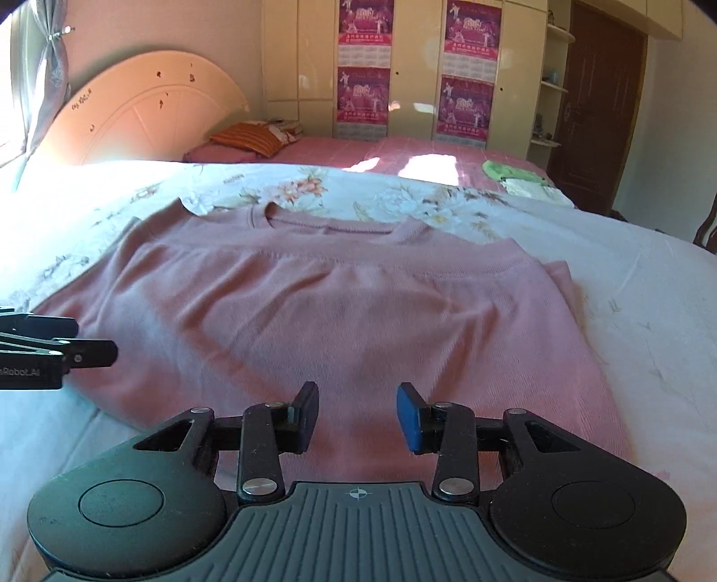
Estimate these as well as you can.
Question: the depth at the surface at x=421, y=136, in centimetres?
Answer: 227.7 cm.

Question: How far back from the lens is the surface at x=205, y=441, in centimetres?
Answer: 7.3 cm.

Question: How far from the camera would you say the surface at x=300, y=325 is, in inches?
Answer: 8.6 in.

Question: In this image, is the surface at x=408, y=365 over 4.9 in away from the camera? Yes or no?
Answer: Yes.

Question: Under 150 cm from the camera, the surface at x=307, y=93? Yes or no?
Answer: No.

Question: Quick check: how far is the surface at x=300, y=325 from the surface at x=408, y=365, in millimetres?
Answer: 74 mm.

